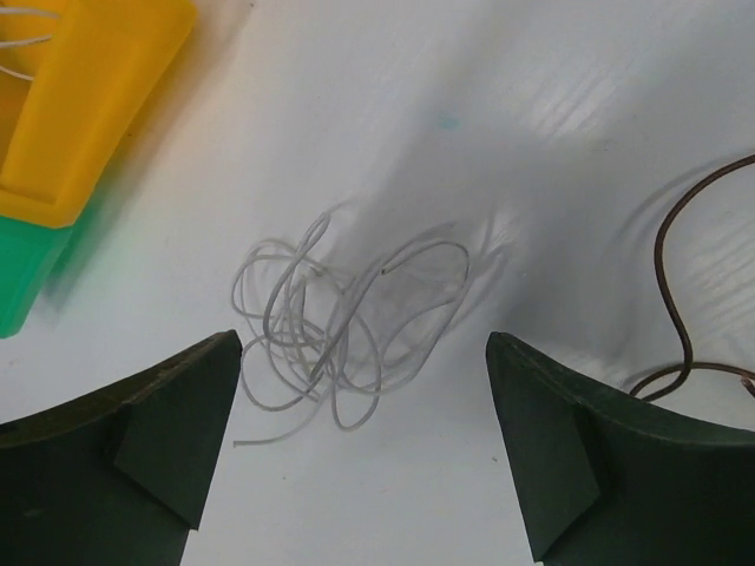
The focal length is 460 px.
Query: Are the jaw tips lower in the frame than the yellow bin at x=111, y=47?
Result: Yes.
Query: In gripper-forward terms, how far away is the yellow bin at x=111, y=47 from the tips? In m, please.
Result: I'd say 0.060 metres.
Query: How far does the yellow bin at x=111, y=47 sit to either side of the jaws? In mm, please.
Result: 74 millimetres left, more or less.
